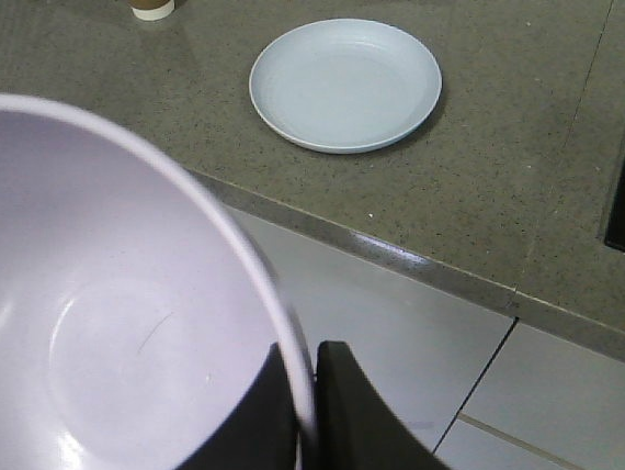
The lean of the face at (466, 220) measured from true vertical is 90°.
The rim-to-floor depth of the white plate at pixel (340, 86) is 2 centimetres.
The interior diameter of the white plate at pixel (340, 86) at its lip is 21 centimetres.
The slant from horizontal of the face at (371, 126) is 3°.
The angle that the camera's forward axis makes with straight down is 35°.
